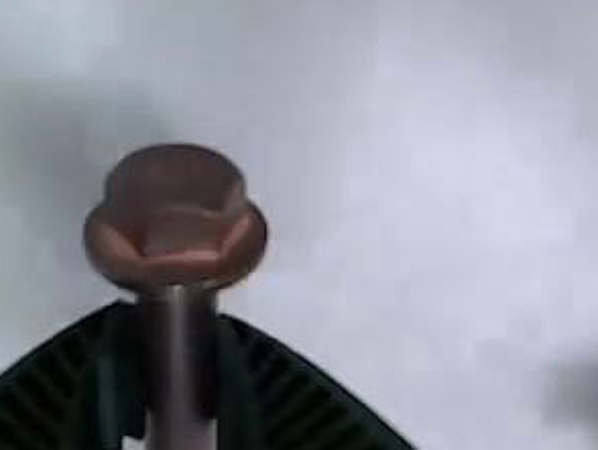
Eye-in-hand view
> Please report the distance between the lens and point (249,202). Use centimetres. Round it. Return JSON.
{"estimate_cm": 11}
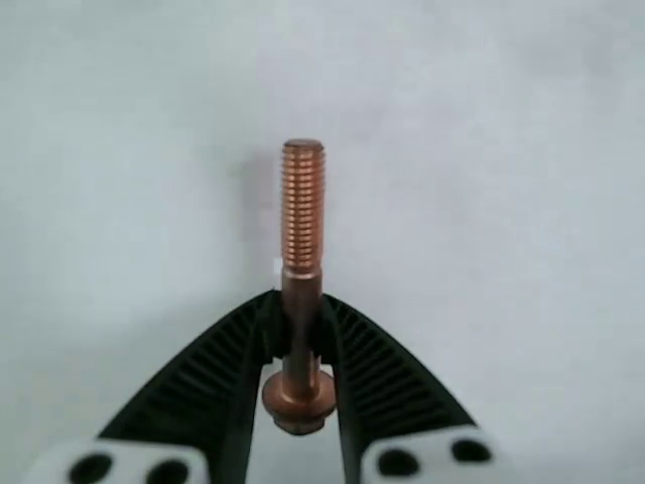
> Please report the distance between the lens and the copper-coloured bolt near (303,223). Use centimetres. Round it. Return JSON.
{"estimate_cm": 11}
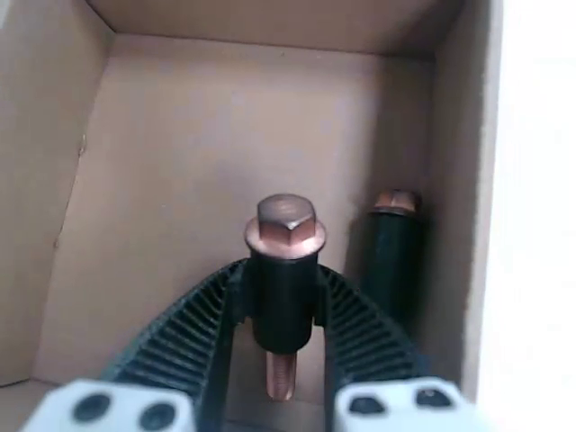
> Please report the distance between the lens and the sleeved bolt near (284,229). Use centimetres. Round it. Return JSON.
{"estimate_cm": 10}
